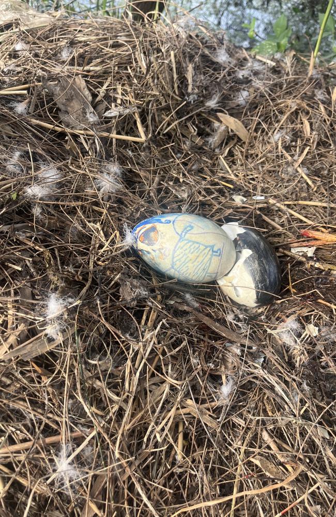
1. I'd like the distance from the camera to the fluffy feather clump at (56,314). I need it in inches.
14.3 inches.
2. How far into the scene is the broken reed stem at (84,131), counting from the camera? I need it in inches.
17.6 inches.
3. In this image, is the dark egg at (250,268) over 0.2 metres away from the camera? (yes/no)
Yes.
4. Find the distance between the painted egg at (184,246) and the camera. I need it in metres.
0.393 metres.
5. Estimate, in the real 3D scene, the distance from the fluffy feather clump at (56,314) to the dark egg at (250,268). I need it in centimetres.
19.9 centimetres.
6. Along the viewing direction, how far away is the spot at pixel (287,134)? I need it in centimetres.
52.4 centimetres.
